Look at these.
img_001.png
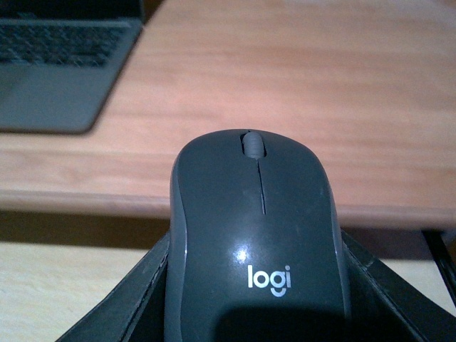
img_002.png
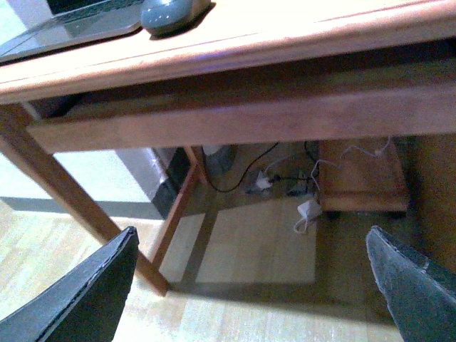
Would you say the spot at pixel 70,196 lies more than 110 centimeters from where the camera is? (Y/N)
N.
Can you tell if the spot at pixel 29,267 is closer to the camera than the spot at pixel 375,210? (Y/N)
N.
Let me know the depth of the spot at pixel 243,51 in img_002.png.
Depth: 22.3 centimeters.
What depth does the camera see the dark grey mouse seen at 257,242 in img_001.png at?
The camera is 7.7 centimeters from the dark grey mouse seen at 257,242 in img_001.png.
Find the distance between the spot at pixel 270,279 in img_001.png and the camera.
Roughly 7.2 centimeters.
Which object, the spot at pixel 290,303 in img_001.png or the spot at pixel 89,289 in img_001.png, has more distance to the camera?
The spot at pixel 89,289 in img_001.png is more distant.
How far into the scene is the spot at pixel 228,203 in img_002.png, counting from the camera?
That's 112.7 centimeters.
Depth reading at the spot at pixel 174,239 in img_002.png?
The depth is 106.9 centimeters.
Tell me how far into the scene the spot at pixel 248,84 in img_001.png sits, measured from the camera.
I'd say 28.8 centimeters.
